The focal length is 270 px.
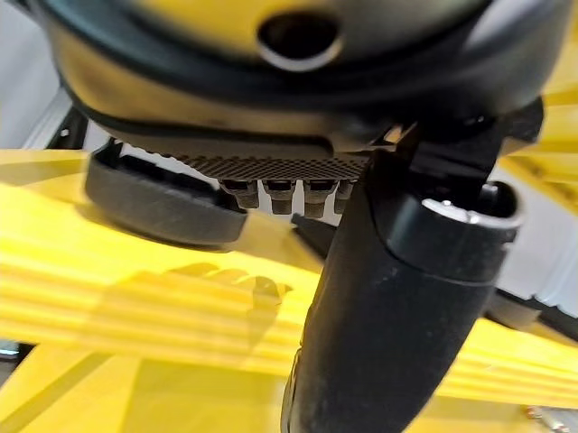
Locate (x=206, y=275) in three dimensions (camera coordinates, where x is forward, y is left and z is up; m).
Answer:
(0.172, 0.060, -0.031)

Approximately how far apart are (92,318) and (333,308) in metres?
0.145

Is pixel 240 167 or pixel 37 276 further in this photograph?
pixel 37 276

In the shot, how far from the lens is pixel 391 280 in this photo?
0.220 ft

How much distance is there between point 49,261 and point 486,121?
0.195 meters

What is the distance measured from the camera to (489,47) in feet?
0.147

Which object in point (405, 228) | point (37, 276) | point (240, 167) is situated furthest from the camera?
point (37, 276)

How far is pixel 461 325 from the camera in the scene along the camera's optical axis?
0.067 meters

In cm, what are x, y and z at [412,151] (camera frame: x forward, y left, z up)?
(6.1, -2.5, 1.7)

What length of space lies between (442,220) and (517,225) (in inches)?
0.71

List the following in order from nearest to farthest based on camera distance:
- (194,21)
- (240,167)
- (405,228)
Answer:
(194,21) < (405,228) < (240,167)

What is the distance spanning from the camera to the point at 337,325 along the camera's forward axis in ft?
0.256

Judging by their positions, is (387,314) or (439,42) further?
(387,314)

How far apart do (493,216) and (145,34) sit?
0.243 ft

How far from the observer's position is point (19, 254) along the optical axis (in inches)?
5.44

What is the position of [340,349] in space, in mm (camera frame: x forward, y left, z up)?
(78, -11, -35)

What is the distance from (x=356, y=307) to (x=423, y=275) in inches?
0.76

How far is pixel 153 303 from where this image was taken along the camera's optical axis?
6.19 inches

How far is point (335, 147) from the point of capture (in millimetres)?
64

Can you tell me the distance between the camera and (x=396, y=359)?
7.2cm

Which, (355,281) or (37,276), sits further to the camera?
(37,276)

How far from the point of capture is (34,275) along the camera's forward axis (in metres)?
0.140

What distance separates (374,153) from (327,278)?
1.49 inches
